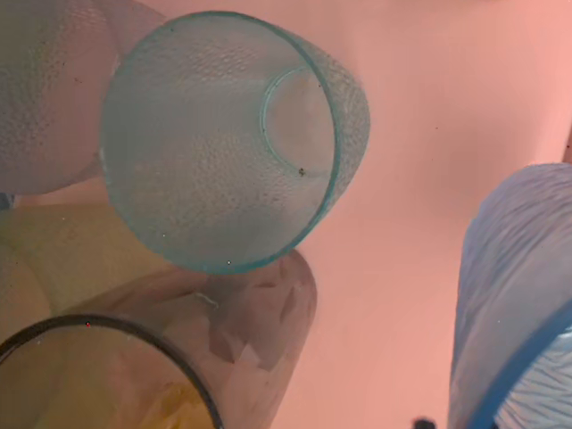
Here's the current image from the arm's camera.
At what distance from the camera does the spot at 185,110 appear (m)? 0.21 meters
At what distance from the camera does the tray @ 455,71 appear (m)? 0.29 meters
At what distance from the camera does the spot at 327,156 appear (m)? 0.20 meters
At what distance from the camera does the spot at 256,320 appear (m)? 0.24 meters
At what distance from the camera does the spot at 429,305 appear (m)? 0.31 meters
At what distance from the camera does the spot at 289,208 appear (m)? 0.20 meters
